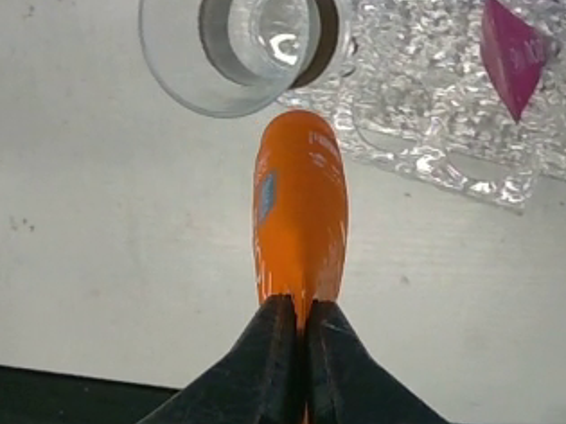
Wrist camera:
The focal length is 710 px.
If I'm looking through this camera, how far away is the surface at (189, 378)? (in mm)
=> about 505 mm
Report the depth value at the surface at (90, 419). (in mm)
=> about 545 mm
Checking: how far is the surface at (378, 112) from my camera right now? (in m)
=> about 0.412 m
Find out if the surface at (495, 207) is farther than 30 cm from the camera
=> yes
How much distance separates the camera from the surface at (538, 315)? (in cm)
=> about 40.7 cm
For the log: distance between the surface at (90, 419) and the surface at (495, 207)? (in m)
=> about 0.345 m
